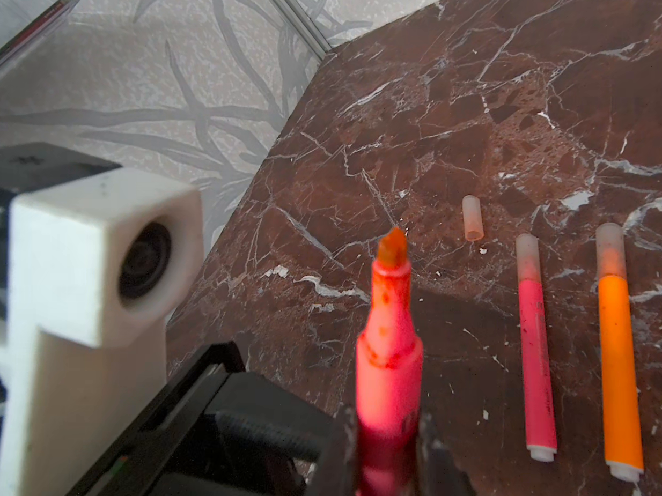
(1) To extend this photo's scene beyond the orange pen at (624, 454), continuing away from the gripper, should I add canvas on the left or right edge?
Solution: right
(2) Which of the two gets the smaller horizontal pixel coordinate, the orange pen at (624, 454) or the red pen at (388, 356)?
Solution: the red pen
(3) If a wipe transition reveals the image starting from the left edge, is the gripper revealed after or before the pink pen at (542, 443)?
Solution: before
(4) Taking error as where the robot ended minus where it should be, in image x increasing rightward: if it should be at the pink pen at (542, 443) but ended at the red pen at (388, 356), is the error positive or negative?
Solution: negative
